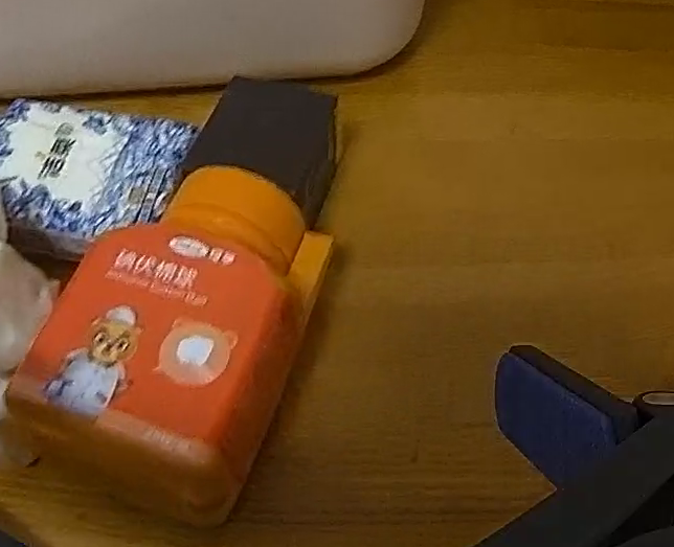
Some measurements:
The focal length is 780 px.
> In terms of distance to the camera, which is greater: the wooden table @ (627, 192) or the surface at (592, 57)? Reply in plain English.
The surface at (592, 57), by depth.
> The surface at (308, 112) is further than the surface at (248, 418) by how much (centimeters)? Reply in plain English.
I'd say 4.7 centimeters.
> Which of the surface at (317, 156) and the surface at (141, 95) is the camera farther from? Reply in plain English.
The surface at (141, 95), by depth.
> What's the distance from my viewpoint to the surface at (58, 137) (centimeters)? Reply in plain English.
21.7 centimeters from the camera.
